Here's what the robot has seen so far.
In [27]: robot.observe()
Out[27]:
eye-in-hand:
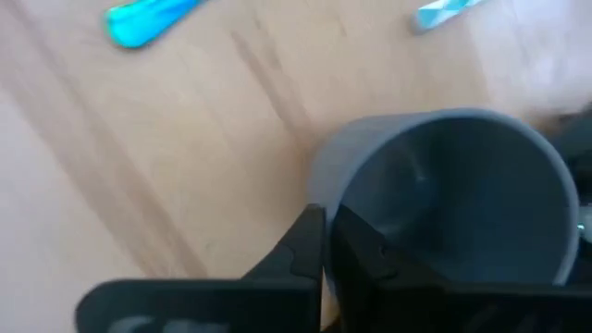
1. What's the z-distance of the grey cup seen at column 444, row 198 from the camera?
6.4 in
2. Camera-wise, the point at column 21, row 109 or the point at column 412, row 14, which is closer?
the point at column 21, row 109
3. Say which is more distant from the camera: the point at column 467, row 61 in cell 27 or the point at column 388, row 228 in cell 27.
the point at column 467, row 61 in cell 27
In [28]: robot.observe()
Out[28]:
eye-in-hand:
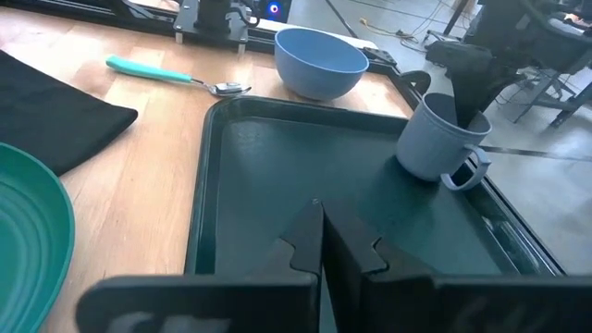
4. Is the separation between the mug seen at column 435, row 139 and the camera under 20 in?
yes
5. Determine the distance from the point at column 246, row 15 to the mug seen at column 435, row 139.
16.7 in
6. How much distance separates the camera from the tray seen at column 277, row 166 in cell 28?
13.7 in
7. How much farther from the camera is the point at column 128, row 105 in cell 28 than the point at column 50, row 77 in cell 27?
9.0 in
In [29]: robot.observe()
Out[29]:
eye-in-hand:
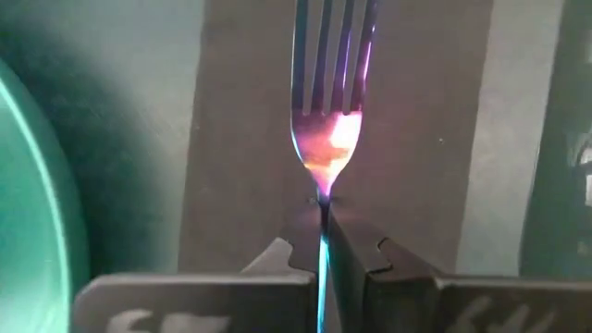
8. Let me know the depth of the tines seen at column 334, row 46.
3.9 in
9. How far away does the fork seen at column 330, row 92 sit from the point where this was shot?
4.0 in
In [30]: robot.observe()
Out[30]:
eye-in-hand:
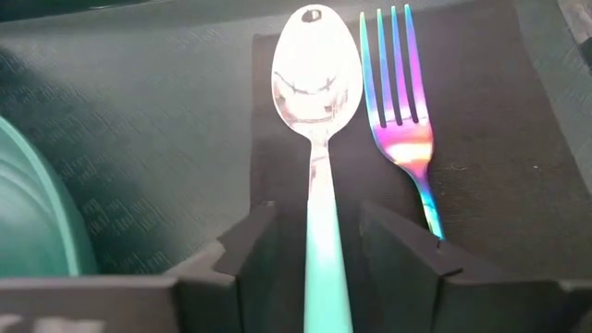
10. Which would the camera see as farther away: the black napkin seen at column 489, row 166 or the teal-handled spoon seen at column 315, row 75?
the teal-handled spoon
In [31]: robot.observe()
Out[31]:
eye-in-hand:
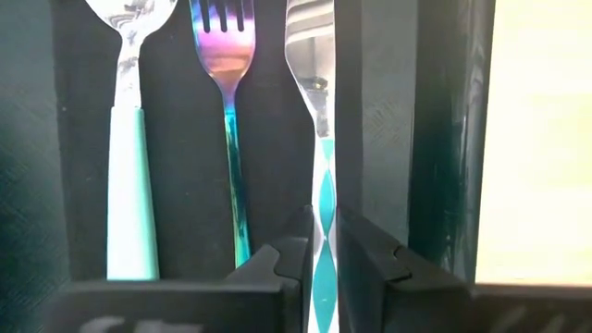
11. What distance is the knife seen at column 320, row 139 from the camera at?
4.5 in
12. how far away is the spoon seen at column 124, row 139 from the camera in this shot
4.3 in
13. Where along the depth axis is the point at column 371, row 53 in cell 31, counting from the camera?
4.7 in
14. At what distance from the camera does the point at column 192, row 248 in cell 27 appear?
6.3 in
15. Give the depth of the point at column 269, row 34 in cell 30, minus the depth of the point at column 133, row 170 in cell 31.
1.6 in
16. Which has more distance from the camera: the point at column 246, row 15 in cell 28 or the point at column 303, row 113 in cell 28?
the point at column 246, row 15 in cell 28
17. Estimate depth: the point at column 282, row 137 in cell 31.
4.7 in
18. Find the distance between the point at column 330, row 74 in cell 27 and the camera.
6.9 in
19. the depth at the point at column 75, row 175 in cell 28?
10.7 in
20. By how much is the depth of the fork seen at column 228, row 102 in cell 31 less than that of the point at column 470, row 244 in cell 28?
8.5 in
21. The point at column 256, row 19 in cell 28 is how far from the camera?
23.7 in
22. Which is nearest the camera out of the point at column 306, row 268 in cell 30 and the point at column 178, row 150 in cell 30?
the point at column 306, row 268 in cell 30
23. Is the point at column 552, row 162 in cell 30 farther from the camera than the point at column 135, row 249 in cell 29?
no
